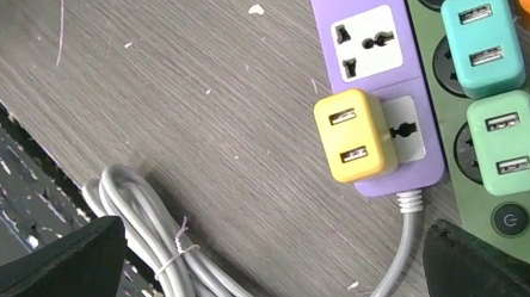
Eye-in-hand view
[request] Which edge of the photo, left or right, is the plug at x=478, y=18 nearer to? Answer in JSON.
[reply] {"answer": "right"}
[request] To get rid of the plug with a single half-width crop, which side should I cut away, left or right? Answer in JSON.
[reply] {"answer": "right"}
